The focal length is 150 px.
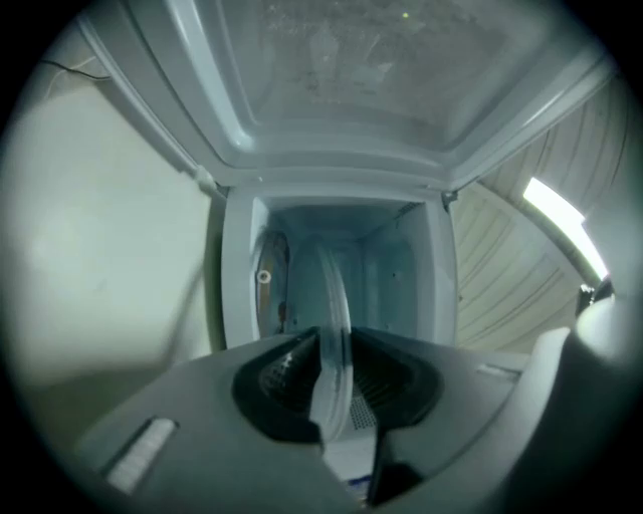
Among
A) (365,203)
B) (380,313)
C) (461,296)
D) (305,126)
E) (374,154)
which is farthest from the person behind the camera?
(461,296)

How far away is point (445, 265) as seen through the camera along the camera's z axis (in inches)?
5.44

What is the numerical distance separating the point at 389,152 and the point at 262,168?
0.319ft

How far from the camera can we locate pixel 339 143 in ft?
0.30

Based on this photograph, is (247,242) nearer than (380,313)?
Yes

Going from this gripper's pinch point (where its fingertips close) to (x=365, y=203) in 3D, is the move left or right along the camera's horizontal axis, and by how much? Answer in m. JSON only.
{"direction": "right", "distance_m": 0.032}

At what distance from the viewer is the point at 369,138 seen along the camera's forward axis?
0.09 metres

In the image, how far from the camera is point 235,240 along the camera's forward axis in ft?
0.40

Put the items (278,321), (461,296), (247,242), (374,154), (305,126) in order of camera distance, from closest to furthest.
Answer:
1. (305,126)
2. (374,154)
3. (247,242)
4. (278,321)
5. (461,296)

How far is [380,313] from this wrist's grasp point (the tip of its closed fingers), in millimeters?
243

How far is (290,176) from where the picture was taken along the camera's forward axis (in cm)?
11.6

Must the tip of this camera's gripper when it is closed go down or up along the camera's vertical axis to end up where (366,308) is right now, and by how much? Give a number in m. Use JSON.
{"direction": "down", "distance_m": 0.081}

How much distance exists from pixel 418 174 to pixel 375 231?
7.10 inches

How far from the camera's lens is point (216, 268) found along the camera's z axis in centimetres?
13.5

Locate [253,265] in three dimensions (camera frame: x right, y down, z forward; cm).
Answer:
(-6.6, 1.1, 12.8)

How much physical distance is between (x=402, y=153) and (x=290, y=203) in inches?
4.40

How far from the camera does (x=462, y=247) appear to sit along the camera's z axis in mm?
1577

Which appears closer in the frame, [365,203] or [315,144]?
[315,144]

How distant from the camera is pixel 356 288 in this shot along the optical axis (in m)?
0.36

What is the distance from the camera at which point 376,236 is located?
296 mm

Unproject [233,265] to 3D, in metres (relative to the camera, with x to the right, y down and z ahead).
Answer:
(-0.082, 0.011, 0.120)

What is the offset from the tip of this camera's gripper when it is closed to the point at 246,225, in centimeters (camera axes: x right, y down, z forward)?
(-8.0, -7.9, 1.5)

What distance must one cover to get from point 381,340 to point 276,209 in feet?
0.53

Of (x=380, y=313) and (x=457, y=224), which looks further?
(x=457, y=224)

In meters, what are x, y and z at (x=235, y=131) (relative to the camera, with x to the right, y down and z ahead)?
(-0.056, -0.075, 0.069)

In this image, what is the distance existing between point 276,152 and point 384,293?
0.30 m

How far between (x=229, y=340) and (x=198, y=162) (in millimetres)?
150
